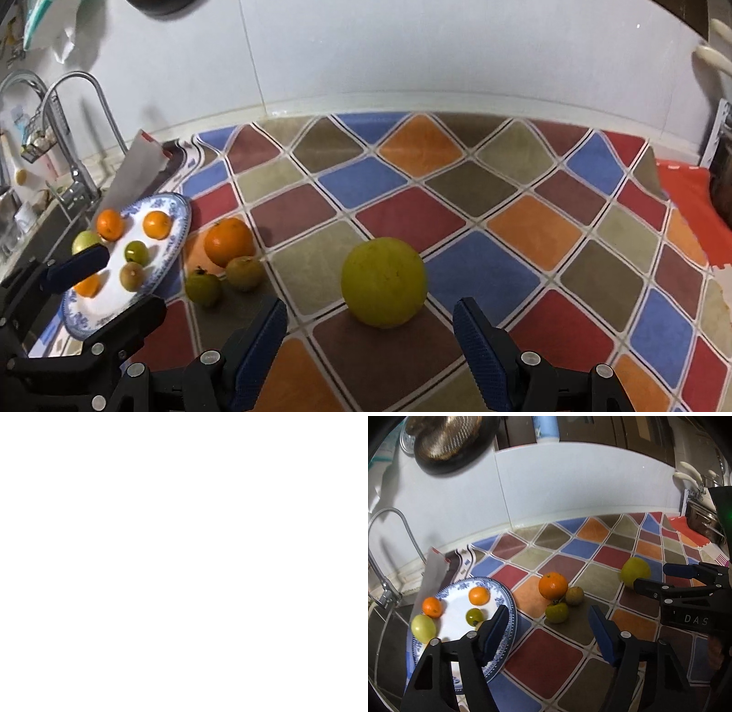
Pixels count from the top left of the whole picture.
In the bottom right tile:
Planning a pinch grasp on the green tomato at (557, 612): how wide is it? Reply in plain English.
About 3.0 centimeters, judging by the image.

